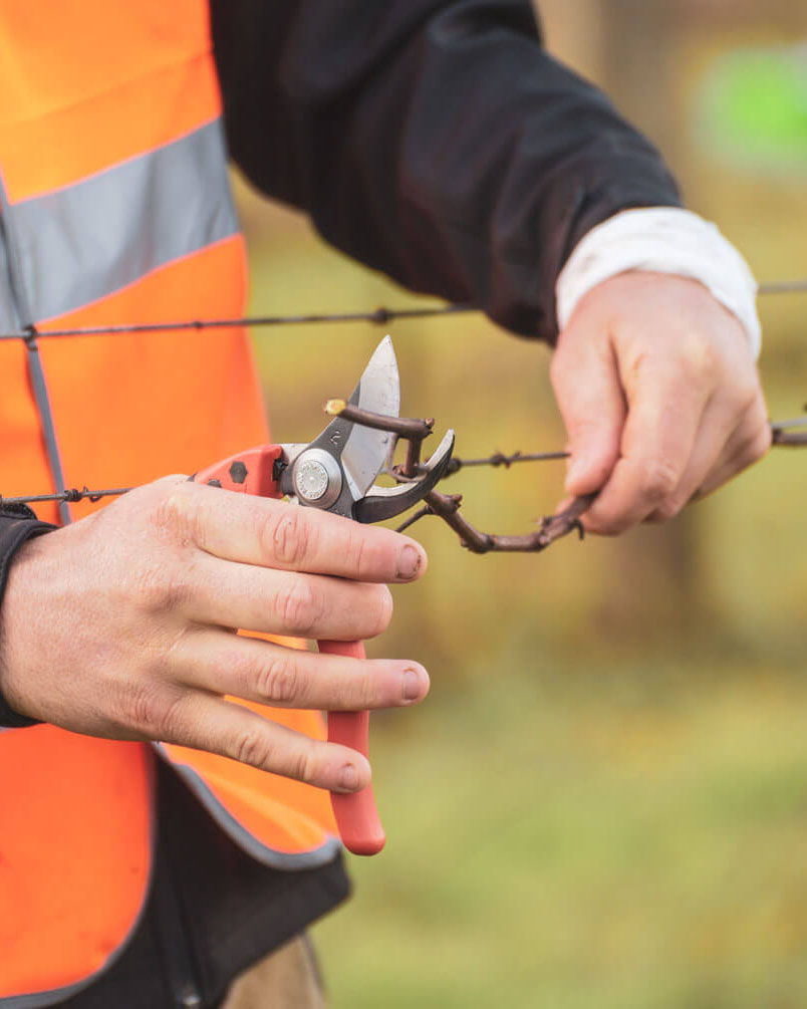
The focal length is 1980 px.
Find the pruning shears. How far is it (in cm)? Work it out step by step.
Position in the image: (349, 497)
Edges: (357, 852), (377, 348)
Size in the image = √((377 - 357)² + (852 - 348)²) = 504 px
True size ≈ 18.7 cm
Depth = focal length · true size / size in the image = 1980 · 18.7 / 504 = 73.5 cm
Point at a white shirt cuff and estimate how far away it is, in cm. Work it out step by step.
Position in the image: (661, 255)
Edges: (575, 247), (753, 275)
Size in the image = √((753 - 575)² + (275 - 247)²) = 180 px
True size ≈ 8.5 cm
Depth = focal length · true size / size in the image = 1980 · 8.5 / 180 = 93.5 cm
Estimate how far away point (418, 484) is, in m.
0.73
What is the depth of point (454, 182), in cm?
102.6
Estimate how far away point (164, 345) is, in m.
0.91
